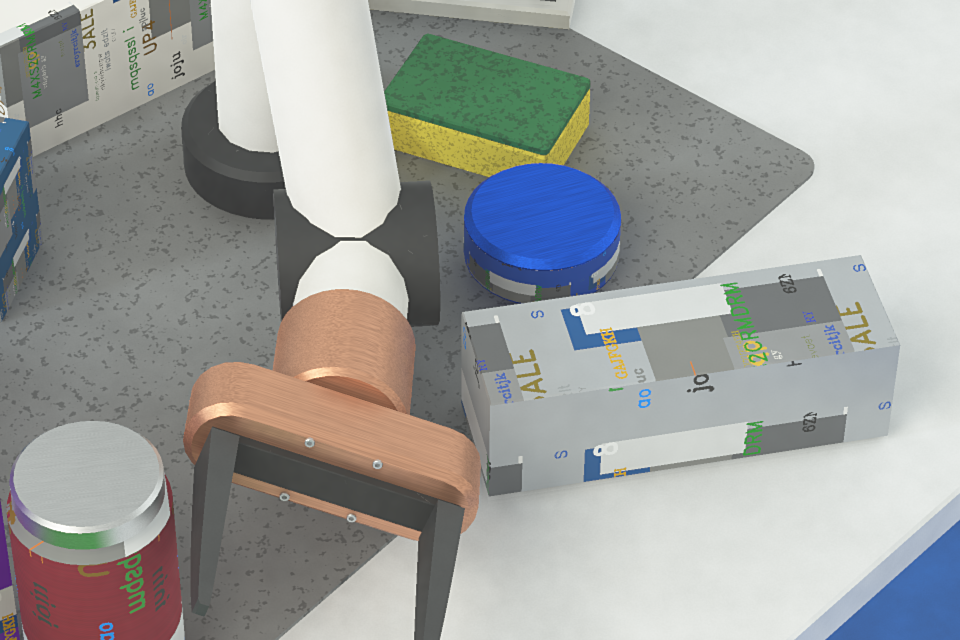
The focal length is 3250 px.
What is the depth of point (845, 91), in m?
1.886
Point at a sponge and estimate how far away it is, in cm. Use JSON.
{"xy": [484, 108], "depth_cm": 181.6}
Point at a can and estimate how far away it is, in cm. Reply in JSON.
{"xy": [541, 233], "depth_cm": 174.1}
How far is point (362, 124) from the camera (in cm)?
162.5
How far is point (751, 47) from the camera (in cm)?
191.4
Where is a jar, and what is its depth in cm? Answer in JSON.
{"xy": [94, 537], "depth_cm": 146.0}
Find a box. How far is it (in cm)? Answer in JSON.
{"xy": [677, 374], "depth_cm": 162.0}
